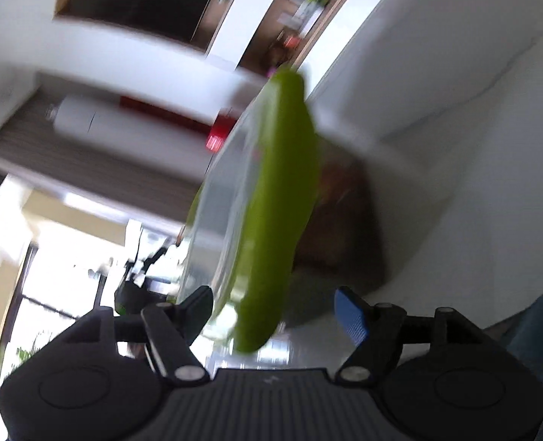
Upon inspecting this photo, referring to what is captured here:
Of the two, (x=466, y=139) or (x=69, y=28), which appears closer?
(x=466, y=139)

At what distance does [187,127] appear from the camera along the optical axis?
2.116 metres

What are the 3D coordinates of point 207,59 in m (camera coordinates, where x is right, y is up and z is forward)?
(-0.388, 0.984, 1.503)

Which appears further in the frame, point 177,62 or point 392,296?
point 177,62

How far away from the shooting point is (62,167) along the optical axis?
164.7 centimetres

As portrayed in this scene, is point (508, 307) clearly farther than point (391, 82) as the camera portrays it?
No

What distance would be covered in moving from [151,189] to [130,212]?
24.0 centimetres

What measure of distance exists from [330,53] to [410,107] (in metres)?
1.437

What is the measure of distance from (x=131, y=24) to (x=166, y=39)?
1.002 ft

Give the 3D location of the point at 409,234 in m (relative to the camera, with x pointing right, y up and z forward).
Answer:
(0.122, -0.012, 0.231)

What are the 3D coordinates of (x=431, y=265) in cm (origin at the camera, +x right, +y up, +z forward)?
(12.6, -3.4, 19.8)

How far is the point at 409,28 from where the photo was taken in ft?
1.009

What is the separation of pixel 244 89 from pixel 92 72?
3.629ft

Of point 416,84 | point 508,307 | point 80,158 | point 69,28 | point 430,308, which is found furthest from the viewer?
point 80,158

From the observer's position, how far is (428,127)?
24.3 centimetres

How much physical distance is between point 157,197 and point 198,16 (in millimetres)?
1291

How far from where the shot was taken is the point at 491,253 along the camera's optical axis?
149 millimetres

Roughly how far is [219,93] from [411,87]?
5.411 feet

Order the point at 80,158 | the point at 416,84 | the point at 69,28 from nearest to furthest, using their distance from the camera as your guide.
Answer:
the point at 416,84, the point at 69,28, the point at 80,158

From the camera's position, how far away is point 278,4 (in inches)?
56.57

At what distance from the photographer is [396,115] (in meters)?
0.298

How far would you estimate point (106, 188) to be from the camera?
5.873ft

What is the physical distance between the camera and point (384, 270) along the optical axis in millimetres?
246
